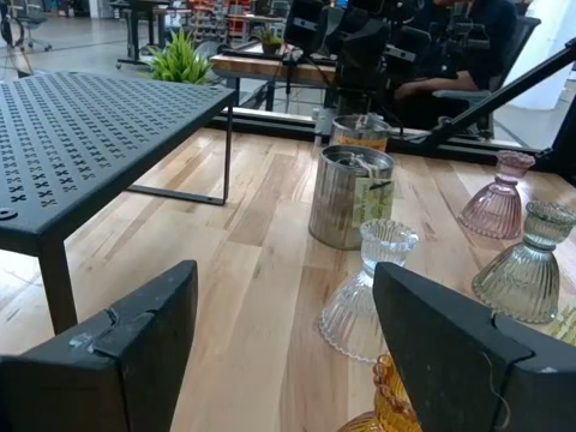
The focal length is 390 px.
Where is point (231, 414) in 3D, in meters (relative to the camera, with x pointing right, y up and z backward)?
(-0.037, -0.126, -0.243)

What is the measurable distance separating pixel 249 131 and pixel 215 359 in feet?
1.926

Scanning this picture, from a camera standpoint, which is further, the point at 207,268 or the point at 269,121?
the point at 269,121

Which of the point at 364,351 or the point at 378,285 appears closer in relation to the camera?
the point at 378,285

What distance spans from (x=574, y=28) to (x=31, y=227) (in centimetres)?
384.9

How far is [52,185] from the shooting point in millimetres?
195

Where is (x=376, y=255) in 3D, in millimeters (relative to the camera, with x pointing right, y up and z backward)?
(60, -27, -274)

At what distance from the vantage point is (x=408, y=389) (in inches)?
3.59

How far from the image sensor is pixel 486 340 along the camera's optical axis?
68mm

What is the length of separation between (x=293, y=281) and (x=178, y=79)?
0.437m

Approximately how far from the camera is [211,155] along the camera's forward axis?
647 millimetres

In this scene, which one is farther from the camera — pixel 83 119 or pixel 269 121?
pixel 269 121

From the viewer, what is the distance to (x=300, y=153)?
0.709 metres

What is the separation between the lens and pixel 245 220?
46.6 cm

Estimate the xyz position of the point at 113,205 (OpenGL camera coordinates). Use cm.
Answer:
(-21.5, 1.3, -46.1)

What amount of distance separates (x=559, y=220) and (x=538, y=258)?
3.8cm

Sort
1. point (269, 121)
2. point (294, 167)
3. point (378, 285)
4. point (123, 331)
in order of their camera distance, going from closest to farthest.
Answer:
1. point (123, 331)
2. point (378, 285)
3. point (294, 167)
4. point (269, 121)

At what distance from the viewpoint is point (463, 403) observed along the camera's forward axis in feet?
0.239

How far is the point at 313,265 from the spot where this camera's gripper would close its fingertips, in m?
0.290

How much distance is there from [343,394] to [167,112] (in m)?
0.267

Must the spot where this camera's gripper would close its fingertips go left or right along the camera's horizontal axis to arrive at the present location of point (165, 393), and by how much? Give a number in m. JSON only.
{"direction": "left", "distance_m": 0.026}

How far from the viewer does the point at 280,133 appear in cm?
79.0

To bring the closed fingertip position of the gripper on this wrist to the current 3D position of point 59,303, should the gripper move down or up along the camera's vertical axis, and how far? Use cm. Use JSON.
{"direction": "down", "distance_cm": 2.2}

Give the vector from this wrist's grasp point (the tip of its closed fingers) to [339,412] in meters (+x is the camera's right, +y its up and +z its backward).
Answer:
(0.032, -0.108, -0.144)

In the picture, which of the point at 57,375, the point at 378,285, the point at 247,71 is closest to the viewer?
the point at 57,375

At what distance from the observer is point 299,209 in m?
0.504

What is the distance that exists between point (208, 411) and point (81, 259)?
20.9 cm
